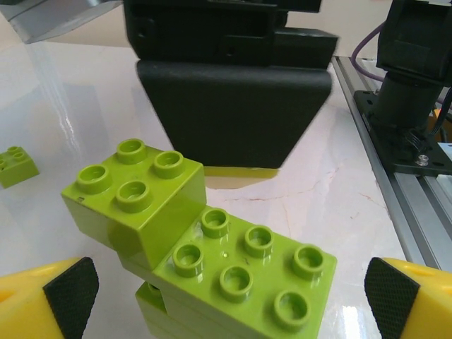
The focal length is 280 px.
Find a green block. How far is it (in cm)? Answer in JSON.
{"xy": [18, 167], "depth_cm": 25.8}
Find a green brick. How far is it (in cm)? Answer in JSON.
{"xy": [162, 326], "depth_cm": 10.6}
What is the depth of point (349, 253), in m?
0.21
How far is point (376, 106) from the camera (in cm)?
35.6
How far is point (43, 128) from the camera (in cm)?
34.5
